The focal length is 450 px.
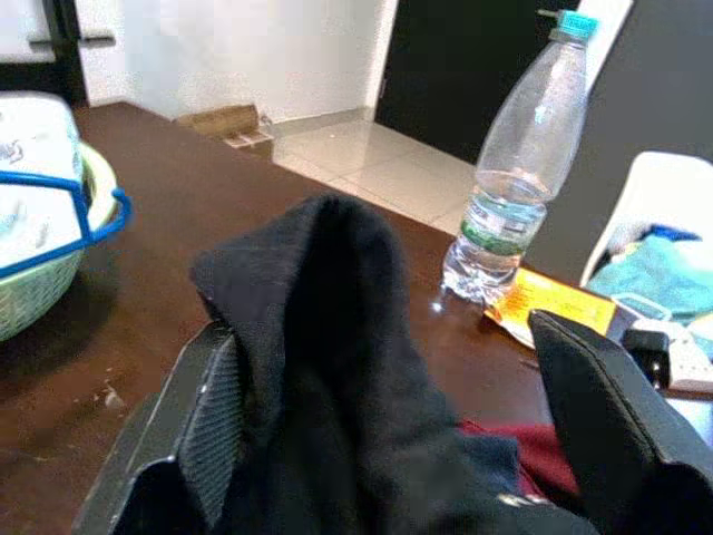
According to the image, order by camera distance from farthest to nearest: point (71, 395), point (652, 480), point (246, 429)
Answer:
point (71, 395)
point (246, 429)
point (652, 480)

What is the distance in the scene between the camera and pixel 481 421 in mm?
318

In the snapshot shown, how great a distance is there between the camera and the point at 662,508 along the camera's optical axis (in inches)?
2.61

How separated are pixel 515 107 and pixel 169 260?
0.304 metres

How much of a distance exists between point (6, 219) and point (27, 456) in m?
0.136

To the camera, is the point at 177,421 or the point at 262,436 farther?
the point at 262,436

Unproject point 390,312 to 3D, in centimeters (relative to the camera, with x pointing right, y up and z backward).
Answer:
(0.8, -1.2, -11.2)

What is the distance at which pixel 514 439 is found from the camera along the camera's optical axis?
5.03 inches

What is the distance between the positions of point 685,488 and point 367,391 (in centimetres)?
6.5

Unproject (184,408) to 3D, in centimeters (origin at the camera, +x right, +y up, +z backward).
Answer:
(-2.7, -2.3, -7.1)

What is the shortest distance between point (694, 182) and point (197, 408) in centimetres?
110.0

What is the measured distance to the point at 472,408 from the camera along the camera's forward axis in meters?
0.325

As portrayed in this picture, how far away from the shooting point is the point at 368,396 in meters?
0.111

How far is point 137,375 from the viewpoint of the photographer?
29.2 cm

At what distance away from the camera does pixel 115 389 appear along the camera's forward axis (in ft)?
0.922

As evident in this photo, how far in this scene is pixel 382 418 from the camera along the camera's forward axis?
10.9 cm

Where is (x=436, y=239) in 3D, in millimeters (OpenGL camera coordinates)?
(86, 26, -491)

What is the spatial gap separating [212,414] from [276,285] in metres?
0.026

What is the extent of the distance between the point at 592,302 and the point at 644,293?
1.628 feet

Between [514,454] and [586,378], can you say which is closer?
[586,378]

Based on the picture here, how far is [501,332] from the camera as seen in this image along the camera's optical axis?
39.3cm

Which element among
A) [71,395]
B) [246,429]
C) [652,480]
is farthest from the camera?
[71,395]

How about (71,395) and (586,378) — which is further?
(71,395)
